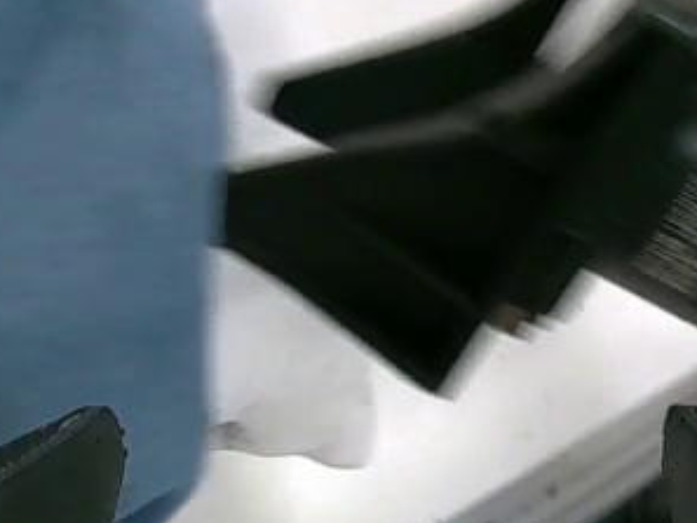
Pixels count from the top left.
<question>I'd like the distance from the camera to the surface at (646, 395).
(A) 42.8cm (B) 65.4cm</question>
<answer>B</answer>
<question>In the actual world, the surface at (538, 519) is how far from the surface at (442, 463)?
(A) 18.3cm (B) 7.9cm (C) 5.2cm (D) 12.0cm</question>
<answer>B</answer>
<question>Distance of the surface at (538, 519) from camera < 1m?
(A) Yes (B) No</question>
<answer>A</answer>
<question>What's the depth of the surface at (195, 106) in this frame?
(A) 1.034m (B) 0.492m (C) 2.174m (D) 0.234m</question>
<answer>D</answer>
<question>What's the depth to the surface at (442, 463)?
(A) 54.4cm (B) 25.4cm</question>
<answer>A</answer>
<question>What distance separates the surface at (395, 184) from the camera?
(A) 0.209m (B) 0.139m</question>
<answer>A</answer>
